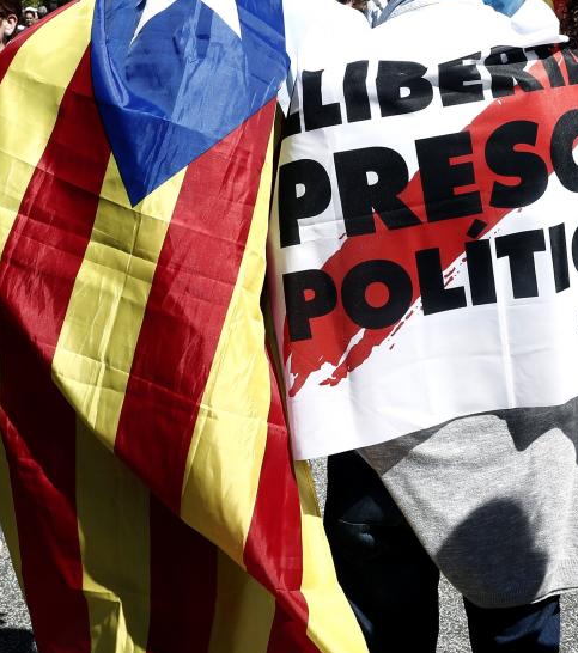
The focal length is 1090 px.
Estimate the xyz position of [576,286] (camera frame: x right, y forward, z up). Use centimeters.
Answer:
(48, 180, 7)

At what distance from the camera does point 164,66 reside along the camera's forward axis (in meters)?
1.67

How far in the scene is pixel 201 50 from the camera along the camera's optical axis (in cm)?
168

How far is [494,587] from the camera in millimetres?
1931

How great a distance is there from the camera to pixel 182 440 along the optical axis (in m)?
1.68

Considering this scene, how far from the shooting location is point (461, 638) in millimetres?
3192

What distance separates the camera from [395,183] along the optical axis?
1747mm

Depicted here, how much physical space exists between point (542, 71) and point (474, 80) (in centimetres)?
12

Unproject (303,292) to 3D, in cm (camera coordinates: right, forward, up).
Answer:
(2, 178, 6)

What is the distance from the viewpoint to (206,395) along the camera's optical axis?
5.48 ft

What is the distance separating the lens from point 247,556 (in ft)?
5.70

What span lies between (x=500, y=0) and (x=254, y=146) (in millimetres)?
5509

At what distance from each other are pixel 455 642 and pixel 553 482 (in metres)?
1.39

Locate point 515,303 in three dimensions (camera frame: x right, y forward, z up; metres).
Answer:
(0.37, 1.79, 0.04)

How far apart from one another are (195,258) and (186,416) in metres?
0.24

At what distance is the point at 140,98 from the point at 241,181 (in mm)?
201

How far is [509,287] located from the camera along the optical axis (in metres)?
1.79

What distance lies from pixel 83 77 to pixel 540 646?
1.30 metres
